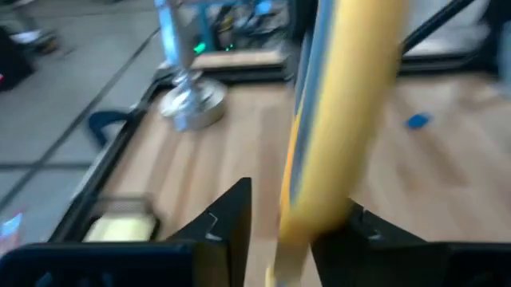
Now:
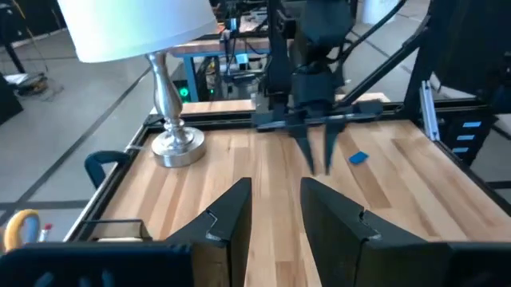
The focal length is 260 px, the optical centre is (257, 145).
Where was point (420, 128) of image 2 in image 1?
[497, 83]
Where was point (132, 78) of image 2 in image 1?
[144, 36]
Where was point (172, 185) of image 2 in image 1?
[186, 150]
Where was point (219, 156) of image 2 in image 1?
[243, 116]
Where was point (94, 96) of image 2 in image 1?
[106, 55]
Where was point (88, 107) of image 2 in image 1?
[100, 67]
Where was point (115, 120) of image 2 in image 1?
[128, 81]
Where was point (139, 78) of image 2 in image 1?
[150, 36]
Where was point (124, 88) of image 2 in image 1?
[136, 47]
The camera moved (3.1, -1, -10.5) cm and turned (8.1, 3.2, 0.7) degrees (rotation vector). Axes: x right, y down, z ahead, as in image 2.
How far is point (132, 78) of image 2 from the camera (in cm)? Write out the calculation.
Match in image 1: (144, 36)
Lens distortion: small
Without the rotation = (144, 36) rotated by (-8.1, -3.2, -0.7) degrees = (131, 76)
Disparity in y = 76 − 78 = -2 px, too small to triangulate
Depth ≈ 361.1 cm
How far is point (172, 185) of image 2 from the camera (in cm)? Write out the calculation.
Match in image 1: (186, 150)
Lens distortion: small
Without the rotation = (186, 150) rotated by (-8.1, -3.2, -0.7) degrees = (169, 189)
Disparity in y = 189 − 185 = 4 px, too small to triangulate
Depth ≈ 54.8 cm
